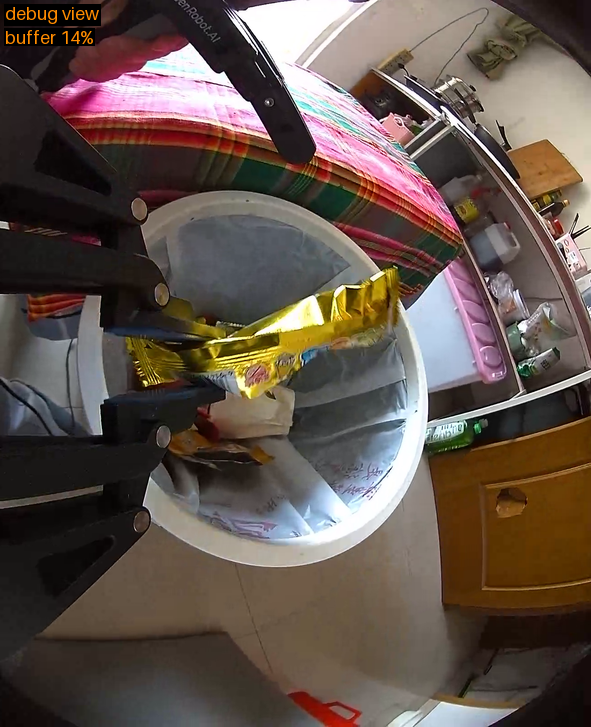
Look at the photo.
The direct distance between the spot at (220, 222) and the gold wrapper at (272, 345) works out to 11.9 centimeters.
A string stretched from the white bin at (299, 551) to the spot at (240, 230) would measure 20.9 centimeters.
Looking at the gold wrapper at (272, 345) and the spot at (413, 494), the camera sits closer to the gold wrapper at (272, 345).
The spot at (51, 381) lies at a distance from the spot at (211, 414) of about 42.6 centimeters.
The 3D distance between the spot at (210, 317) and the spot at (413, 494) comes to 93.7 centimeters.
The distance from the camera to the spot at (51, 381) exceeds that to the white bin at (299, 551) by 29.3 centimeters.
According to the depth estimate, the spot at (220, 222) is 17.1 centimeters from the camera.
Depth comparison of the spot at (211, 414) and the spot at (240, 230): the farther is the spot at (211, 414).
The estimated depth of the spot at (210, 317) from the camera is 26.1 centimeters.
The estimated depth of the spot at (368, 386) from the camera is 24.7 centimeters.
